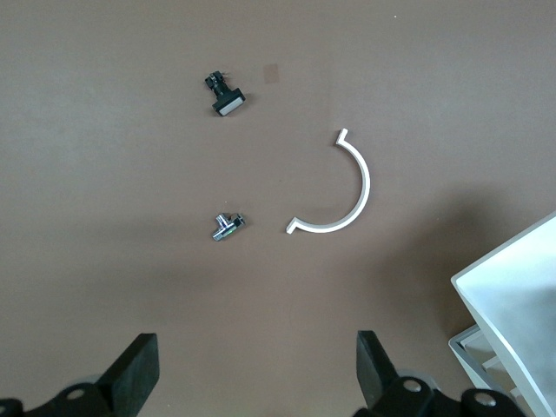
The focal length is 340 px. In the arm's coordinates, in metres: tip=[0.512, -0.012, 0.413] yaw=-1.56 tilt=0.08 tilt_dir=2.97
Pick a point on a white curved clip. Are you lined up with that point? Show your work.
White curved clip: at (296, 221)
Where the gripper would land: (278, 206)
Offset right in the picture: about 0.030 m
Offset up in the picture: about -0.024 m
Picture right, in the arm's axes = (cos(yaw), sin(yaw)) = (cos(-1.56), sin(-1.56)) = (0.011, -1.000)
Picture up, in the arm's axes = (-sin(yaw), cos(yaw)) = (1.000, 0.011)
Move = offset right * picture right + offset up * picture up = 0.030 * (0.011, -1.000) + (-0.024) * (1.000, 0.011) = (-0.024, -0.030) m
Goal = tip + move = (0.512, -0.012) + (-0.024, -0.030) = (0.488, -0.042) m
Length of the move = sqrt((-0.024)^2 + (-0.030)^2) = 0.038 m
Lined up (within 0.02 m)? 0.038 >= 0.02, so no
